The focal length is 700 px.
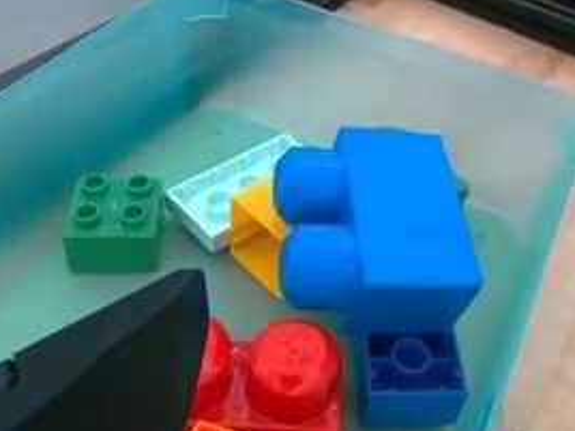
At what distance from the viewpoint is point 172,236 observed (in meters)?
0.29

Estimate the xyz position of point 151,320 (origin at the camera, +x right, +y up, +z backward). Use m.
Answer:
(-0.017, -0.013, -0.091)

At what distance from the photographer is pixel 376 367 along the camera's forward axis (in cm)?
21.6

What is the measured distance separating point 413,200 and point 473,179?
89 millimetres

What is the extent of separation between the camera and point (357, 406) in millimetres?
233

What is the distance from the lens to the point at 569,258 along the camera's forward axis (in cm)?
28.9

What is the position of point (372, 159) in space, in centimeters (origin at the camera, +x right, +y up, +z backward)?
(2.9, 1.9, -23.4)

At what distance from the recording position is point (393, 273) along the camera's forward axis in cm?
20.4

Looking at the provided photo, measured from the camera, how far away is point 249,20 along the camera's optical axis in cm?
31.2

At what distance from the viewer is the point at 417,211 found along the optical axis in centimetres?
22.1

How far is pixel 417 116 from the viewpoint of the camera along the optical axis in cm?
30.1

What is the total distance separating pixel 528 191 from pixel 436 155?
7.1 centimetres

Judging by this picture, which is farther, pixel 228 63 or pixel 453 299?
pixel 228 63

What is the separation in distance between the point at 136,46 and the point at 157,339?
0.23 meters

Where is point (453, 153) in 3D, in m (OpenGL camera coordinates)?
(0.075, 0.028, -0.303)

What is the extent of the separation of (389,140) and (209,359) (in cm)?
9.5

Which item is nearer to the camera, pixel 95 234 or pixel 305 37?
pixel 95 234

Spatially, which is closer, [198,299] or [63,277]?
[198,299]

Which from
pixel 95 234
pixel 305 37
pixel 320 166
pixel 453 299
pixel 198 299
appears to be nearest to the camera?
pixel 198 299

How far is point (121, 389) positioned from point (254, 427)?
0.13 m

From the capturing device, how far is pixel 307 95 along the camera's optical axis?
320 millimetres

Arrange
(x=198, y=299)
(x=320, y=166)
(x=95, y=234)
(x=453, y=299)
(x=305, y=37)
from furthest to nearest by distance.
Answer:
1. (x=305, y=37)
2. (x=95, y=234)
3. (x=320, y=166)
4. (x=453, y=299)
5. (x=198, y=299)
